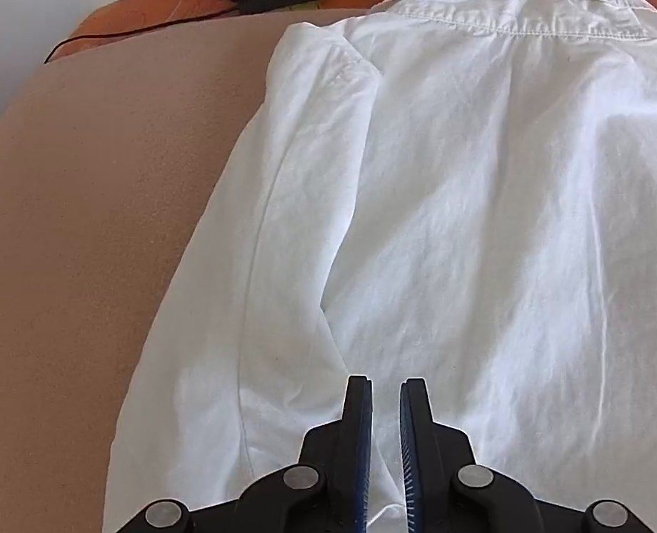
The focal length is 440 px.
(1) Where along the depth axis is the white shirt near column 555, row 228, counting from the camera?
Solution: 14.2cm from the camera.
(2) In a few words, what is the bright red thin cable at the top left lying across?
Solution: The cable is black, across something orange.
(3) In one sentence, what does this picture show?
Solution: A white garment with a sleeve folded along its side lies on a tan surface, with the two black jaws of a gripper in front of it.
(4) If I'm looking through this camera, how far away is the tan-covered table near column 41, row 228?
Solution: That's 23.3cm.
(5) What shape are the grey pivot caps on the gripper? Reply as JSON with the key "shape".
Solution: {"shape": "round"}
